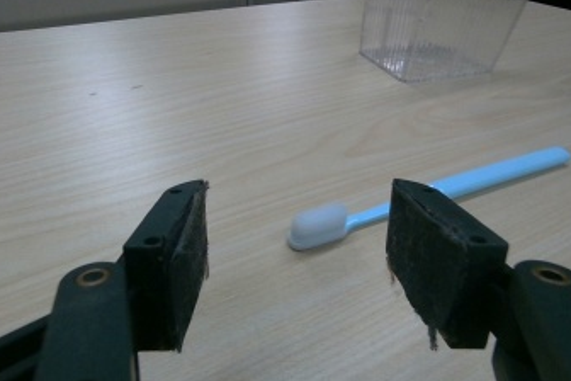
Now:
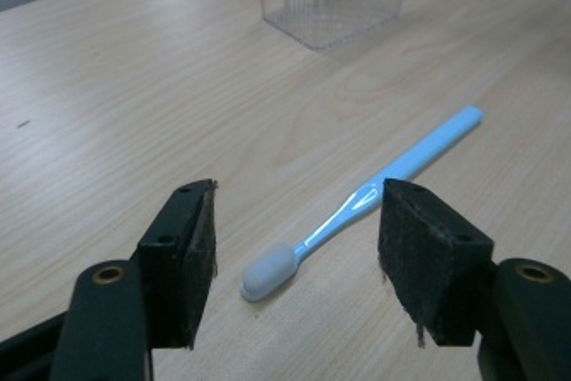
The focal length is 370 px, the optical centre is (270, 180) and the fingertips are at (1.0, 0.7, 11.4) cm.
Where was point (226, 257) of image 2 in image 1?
[280, 213]
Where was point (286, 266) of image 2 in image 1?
[337, 226]
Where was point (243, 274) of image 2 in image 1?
[294, 220]
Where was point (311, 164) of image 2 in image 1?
[379, 162]
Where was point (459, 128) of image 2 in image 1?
[538, 164]
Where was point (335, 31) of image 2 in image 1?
[426, 72]
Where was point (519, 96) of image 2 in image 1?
out of view
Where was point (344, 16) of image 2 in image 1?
[437, 62]
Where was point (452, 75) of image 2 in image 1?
[542, 123]
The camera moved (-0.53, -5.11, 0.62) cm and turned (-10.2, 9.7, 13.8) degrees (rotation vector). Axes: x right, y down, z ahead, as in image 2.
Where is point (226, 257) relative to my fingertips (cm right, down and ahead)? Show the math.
Match in image 1: (280, 213)
Lens distortion: small
Corrected for the turn = (280, 213) rotated by (10.2, -9.7, -13.8) degrees = (217, 152)
Parallax in y = 152 - 257 = -105 px
Pixels from centre = 152 - 180 = -28 px
Depth = (focal length * move down - pixels from centre * move ahead) / parallax = (370 * (-5.11) - (-28) * 0.62) / (-105) = (-1890.7 - (-17.36)) / (-105) = -1873.34 / (-105) = 17.8 cm
Right of the camera = (x - centre x) * depth / focal length = (226 - 270) * 17.8 / 370 = -2.1 cm
Down from the camera = (y - centre y) * depth / focal length = (257 - 180) * 17.8 / 370 = 3.7 cm
Offset = (right, down, depth) - fingertips = (-2.1, 3.7, 17.8) - (1.0, 0.7, 11.4) = (-3.1, 3.0, 6.4) cm
Between the fingers? no
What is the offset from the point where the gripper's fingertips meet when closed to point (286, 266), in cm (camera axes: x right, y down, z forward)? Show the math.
Match in image 1: (337, 226)
Lens distortion: small
Corrected for the turn = (337, 226) rotated by (10.2, -9.7, -13.8) degrees = (275, 151)
Parallax in y = 151 - 266 = -115 px
Pixels from centre = 151 - 180 = -29 px
Depth = (focal length * move down - pixels from centre * move ahead) / parallax = (370 * (-5.11) - (-29) * 0.62) / (-115) = (-1890.7 - (-17.98)) / (-115) = -1872.72 / (-115) = 16.3 cm
Right of the camera = (x - centre x) * depth / focal length = (286 - 270) * 16.3 / 370 = 0.7 cm
Down from the camera = (y - centre y) * depth / focal length = (266 - 180) * 16.3 / 370 = 3.8 cm
Offset = (right, down, depth) - fingertips = (0.7, 3.8, 16.3) - (1.0, 0.7, 11.4) = (-0.3, 3.1, 4.9) cm
Between the fingers? no
